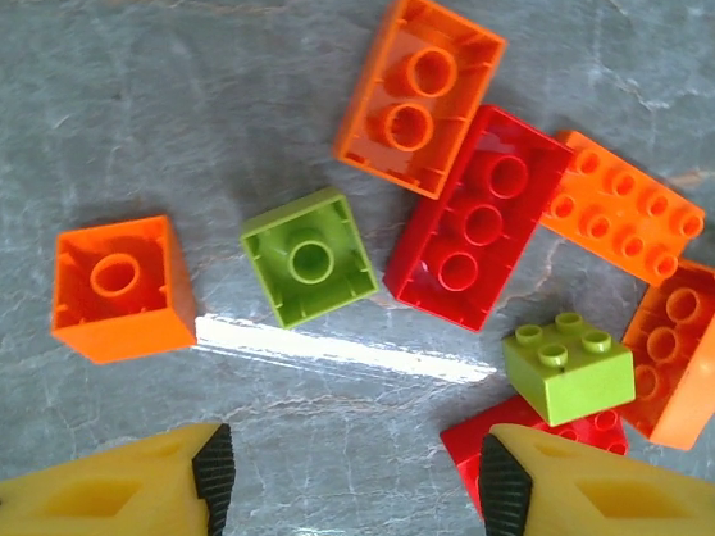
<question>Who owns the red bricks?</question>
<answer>Can't tell from a photo.</answer>
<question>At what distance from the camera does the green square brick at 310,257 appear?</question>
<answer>15.2 cm.</answer>
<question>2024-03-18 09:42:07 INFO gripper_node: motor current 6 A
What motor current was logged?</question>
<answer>The logged motor current was 6 A.</answer>
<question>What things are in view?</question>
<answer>There are orange, red and green toy bricks, a grey surface and two yellow gripper fingers with black tips.</answer>
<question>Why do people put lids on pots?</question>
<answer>A lid keeps heat and steam in, so food cooks faster.</answer>
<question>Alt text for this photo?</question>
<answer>Colourful toy bricks lie scattered on a grey stone-like surface in front of a yellow gripper.</answer>
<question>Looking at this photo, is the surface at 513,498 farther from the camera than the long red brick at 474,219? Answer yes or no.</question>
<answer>No.</answer>
